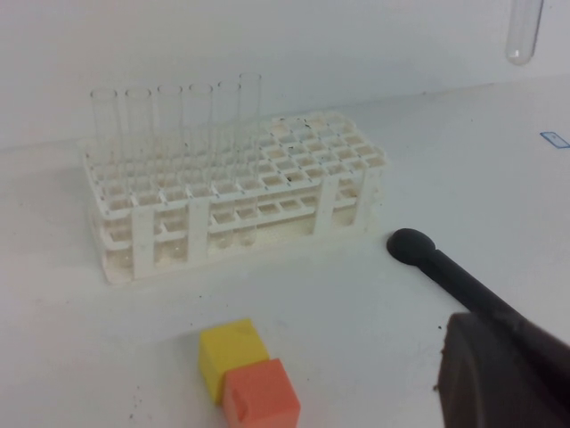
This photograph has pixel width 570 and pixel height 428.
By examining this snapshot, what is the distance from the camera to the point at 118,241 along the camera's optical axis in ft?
1.40

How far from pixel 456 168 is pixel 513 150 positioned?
0.10 meters

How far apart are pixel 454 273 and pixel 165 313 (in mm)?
244

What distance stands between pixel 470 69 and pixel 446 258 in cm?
38.8

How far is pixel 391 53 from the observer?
689 mm

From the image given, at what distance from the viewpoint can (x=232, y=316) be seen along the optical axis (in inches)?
16.54

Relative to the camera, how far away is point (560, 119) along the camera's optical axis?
768 millimetres

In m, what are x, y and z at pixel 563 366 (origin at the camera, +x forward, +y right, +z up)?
(0.089, 0.046, -0.024)

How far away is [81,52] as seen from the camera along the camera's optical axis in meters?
0.55

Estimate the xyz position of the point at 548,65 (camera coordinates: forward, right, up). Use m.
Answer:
(0.818, 0.404, 0.234)

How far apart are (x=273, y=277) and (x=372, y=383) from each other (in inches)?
5.02

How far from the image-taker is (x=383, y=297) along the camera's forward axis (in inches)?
17.58

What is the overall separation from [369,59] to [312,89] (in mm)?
82

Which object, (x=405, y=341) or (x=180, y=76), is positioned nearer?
(x=405, y=341)

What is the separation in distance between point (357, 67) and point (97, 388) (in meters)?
0.49

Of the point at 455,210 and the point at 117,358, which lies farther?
the point at 455,210

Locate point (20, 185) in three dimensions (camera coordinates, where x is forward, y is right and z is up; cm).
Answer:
(55.4, -26.3, 3.7)

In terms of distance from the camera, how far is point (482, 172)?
2.053 feet

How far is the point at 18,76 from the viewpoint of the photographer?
1.786 feet

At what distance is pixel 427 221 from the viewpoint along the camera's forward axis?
21.10 inches

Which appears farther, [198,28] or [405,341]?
[198,28]
